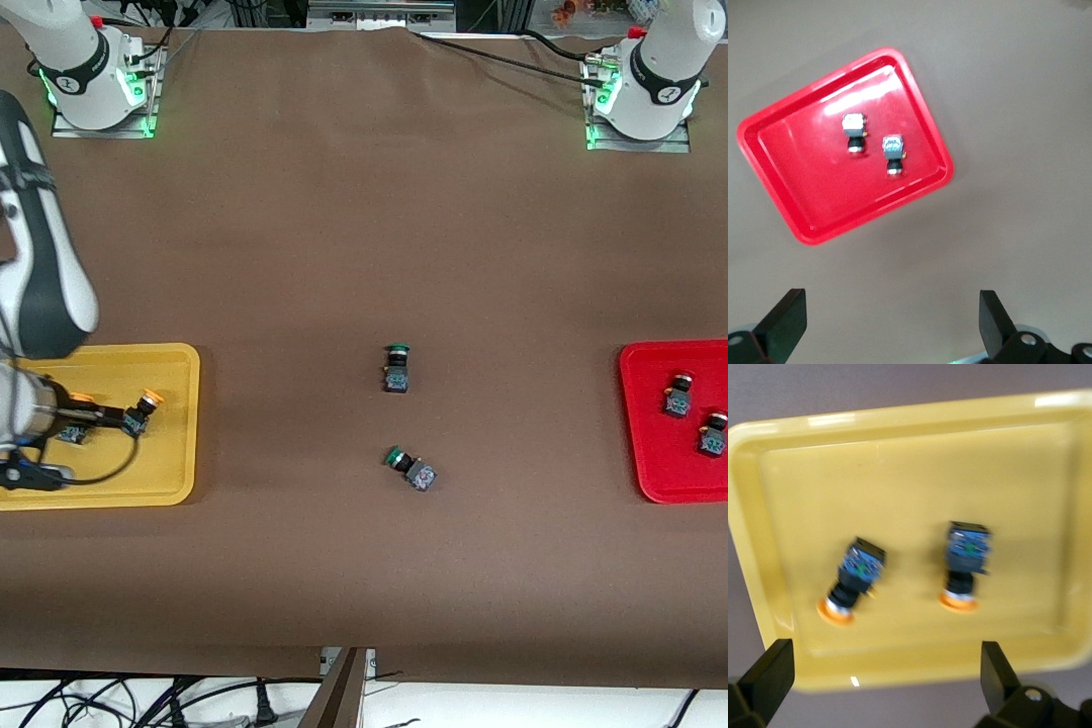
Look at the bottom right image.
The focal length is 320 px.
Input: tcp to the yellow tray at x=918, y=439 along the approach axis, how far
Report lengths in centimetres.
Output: 12.9 centimeters
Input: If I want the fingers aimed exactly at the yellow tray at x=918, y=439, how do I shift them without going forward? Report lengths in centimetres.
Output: 1.8 centimeters right and 12.5 centimeters up
